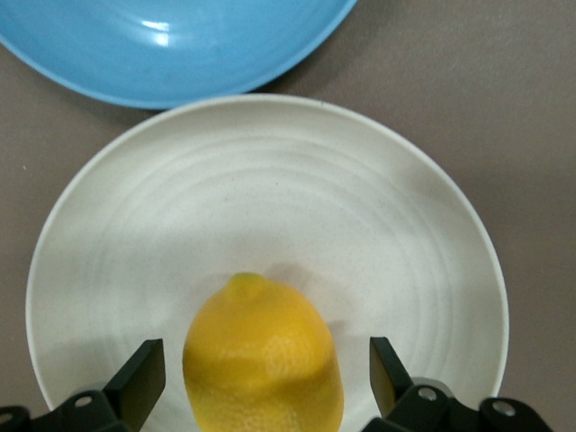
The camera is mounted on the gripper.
Given pixel (209, 398) and the beige plate at pixel (270, 206), return the one closer to the camera.
pixel (209, 398)
Next: pixel (403, 259) or the lemon at pixel (263, 360), which is closer to the camera?
the lemon at pixel (263, 360)
Which one is less deep in the scene, pixel (512, 286) or pixel (52, 43)?
pixel (52, 43)
Of pixel (432, 212) and pixel (307, 408), is the latter farther from the camera?
no
In this picture, how far from the camera is pixel (151, 388)? No need to be exact.
approximately 14 cm
Find the distance between the lemon at pixel (263, 360) and pixel (52, 43). No need to be exact.
approximately 16 cm
Estimate, in the real 3D scene, the distance from pixel (151, 388) to the beige plate at pixel (270, 206). No need to be exact.
approximately 9 cm
